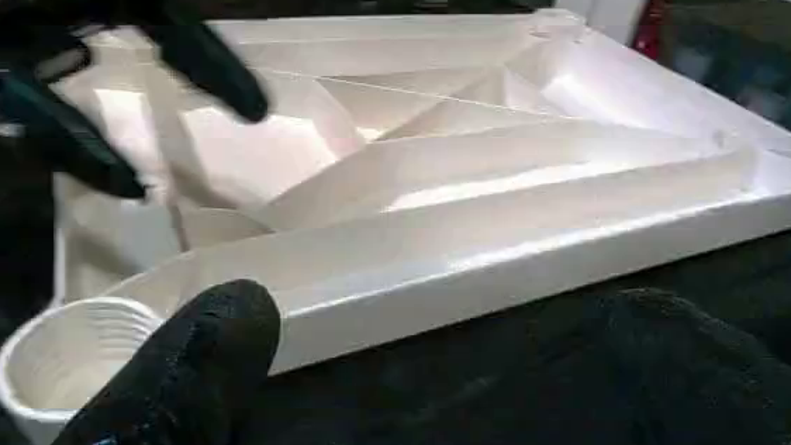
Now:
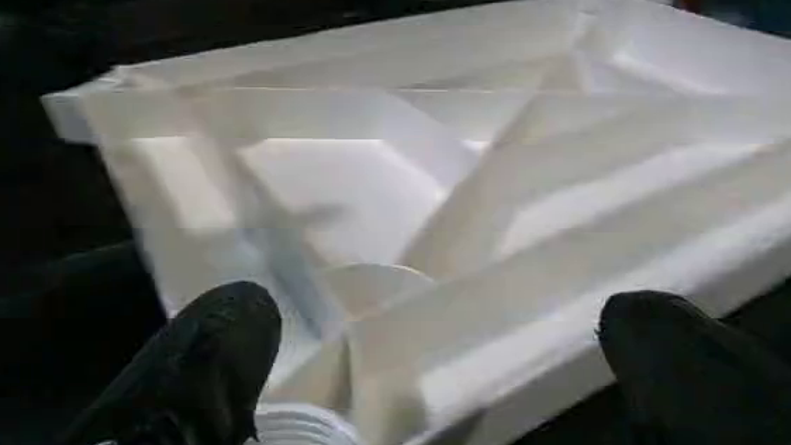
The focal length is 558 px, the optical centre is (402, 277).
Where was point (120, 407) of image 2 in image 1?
on the gripper
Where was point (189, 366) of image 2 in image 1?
on the gripper
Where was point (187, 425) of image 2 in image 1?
on the gripper
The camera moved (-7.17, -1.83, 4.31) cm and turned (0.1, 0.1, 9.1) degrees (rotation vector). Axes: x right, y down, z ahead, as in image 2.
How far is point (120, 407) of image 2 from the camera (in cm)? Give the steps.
Same point in image 1: it moves with the camera, so can't triangulate
Depth by eye ~ 6.6 cm
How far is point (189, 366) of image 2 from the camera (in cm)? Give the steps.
Same point in image 1: it moves with the camera, so can't triangulate
Depth by eye ~ 7.4 cm
